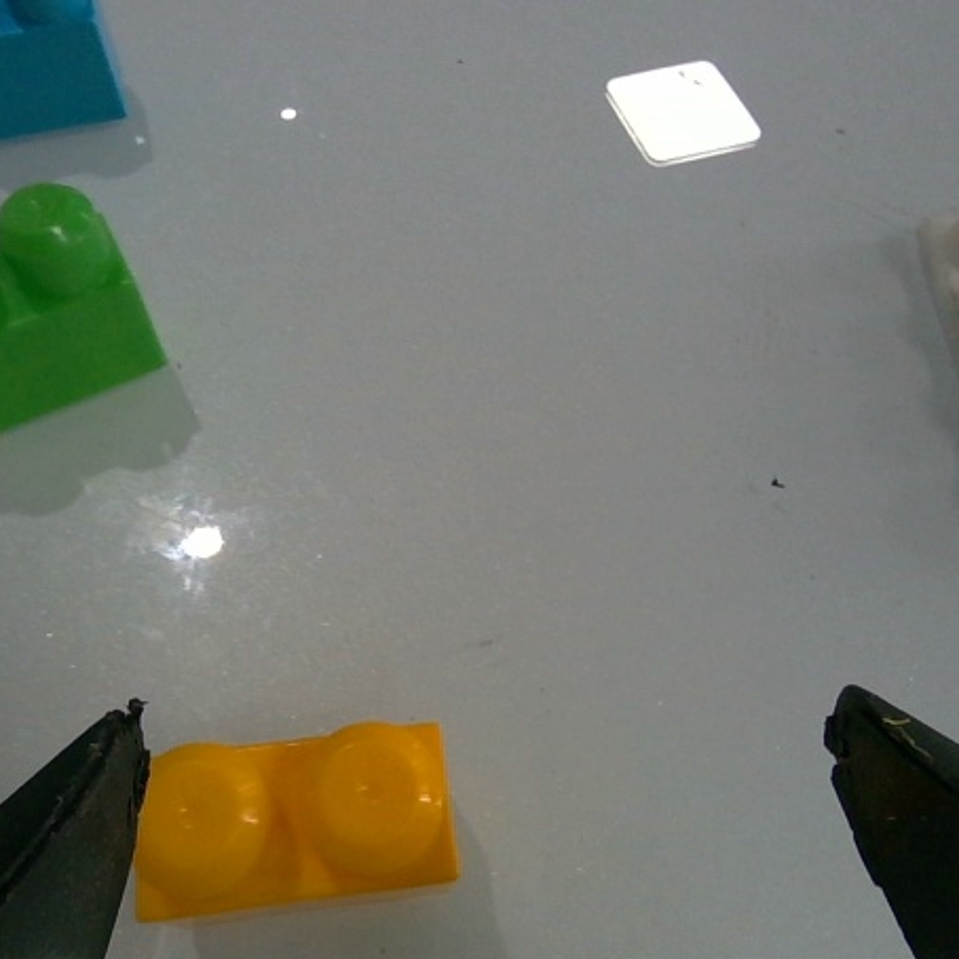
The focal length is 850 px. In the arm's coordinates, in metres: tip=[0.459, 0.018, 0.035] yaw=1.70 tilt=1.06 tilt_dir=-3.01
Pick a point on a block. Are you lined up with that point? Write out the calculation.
Block: at (326, 818)
Spot straight below the gripper: (434, 804)
Gap right in the picture ≈ -0.019 m
Gap up in the picture ≈ -0.003 m
Picture right, in the arm's axes = (cos(yaw), sin(yaw)) = (cos(1.70), sin(1.70)) = (-0.129, 0.992)
Picture up, in the arm's axes = (-sin(yaw), cos(yaw)) = (-0.992, -0.129)
Move = gap right · picture right + gap up · picture up = -0.019 · (-0.129, 0.992) + (-0.003) · (-0.992, -0.129) = (0.005, -0.018) m
Target = tip + move = (0.459, 0.018) + (0.005, -0.018) = (0.464, 0.000) m
Distance to move = √(0.005² + (-0.018)²) = 0.019 m
Lined up (within 0.02 m)? 0.019 < 0.02, so yes
